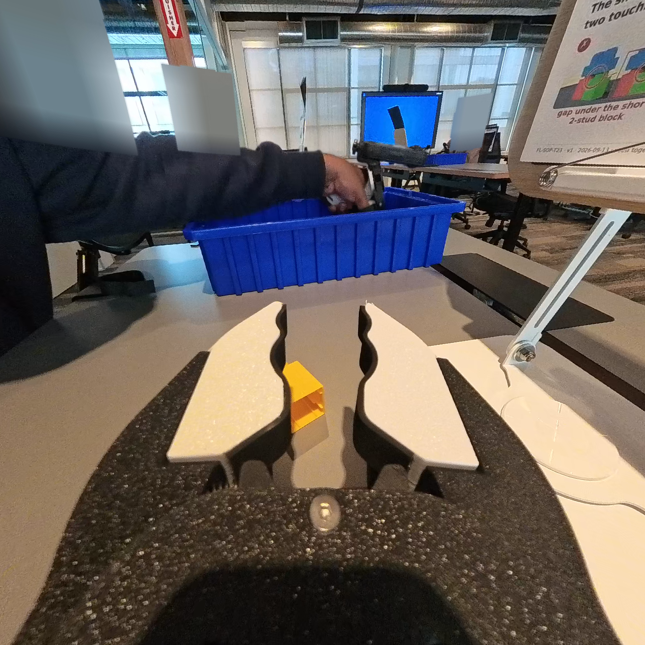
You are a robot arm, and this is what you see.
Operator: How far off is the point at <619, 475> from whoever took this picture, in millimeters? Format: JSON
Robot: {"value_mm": 160}
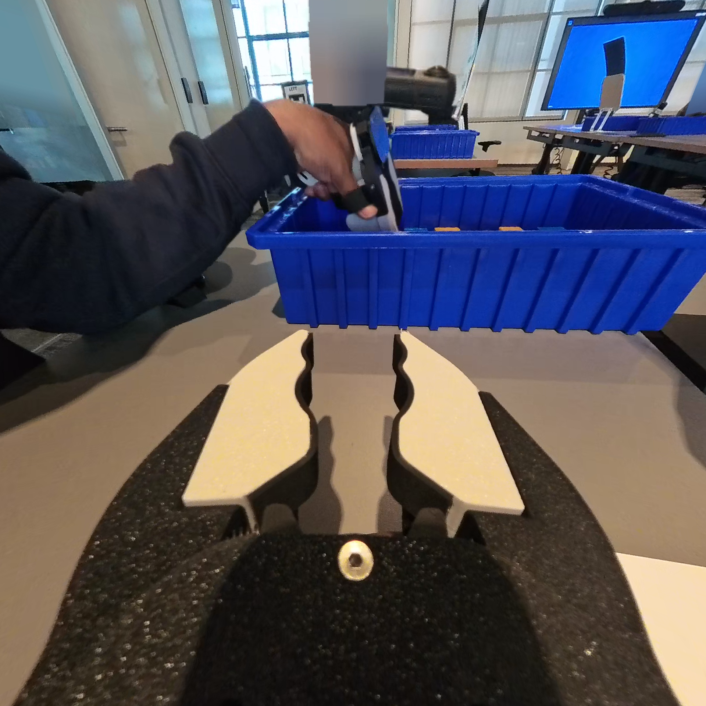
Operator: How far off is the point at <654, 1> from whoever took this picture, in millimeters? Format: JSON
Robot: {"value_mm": 3527}
